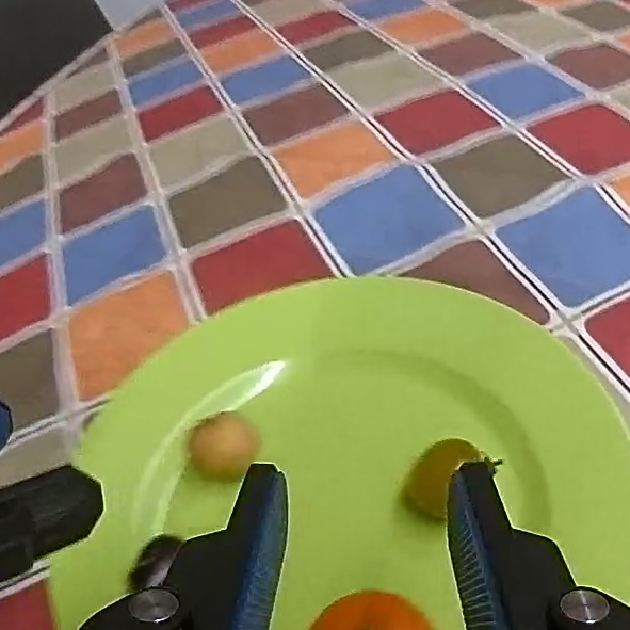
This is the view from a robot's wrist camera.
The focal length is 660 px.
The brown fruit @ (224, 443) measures 1 inch across.
